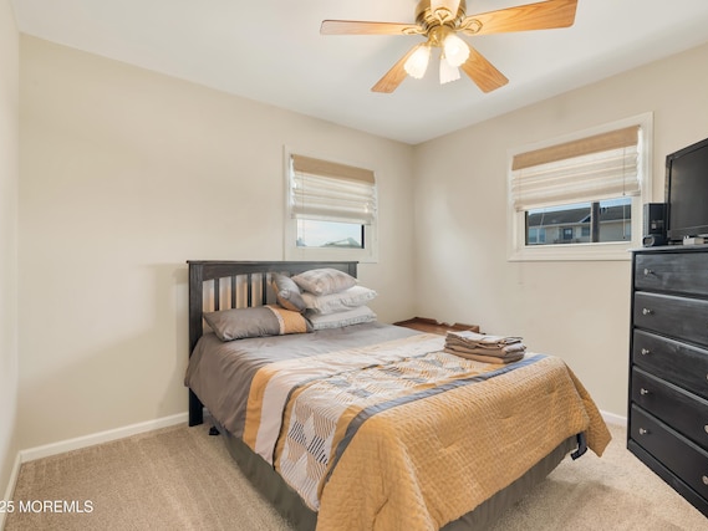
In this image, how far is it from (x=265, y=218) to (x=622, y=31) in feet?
9.05

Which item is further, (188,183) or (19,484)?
(188,183)

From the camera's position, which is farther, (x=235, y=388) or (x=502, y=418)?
(x=235, y=388)

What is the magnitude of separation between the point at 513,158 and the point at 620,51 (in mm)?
1066

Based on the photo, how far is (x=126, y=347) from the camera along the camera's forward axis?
2515 millimetres

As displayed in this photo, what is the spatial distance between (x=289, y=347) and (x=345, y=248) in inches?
64.6

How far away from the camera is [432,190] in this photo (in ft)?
13.0

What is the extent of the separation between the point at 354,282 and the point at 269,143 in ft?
4.65

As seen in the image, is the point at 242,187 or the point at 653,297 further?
the point at 242,187

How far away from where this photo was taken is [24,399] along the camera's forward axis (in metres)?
2.21

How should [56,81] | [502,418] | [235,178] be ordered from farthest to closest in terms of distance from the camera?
[235,178] > [56,81] > [502,418]

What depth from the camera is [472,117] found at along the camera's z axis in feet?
11.0

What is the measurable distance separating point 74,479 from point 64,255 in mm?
1301

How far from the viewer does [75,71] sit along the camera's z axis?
236 cm

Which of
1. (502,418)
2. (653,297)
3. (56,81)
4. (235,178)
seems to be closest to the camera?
(502,418)

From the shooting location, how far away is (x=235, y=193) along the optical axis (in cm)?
296

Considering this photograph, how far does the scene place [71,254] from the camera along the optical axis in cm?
234

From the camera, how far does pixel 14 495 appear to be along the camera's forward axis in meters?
1.89

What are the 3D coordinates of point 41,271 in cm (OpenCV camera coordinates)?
(-190, 4, 225)

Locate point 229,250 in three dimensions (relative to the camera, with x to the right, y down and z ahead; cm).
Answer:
(-100, -12, 293)

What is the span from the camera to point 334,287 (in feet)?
9.42

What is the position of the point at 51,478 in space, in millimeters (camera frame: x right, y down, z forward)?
(-1659, 1170, 2032)

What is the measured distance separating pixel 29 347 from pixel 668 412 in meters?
3.63
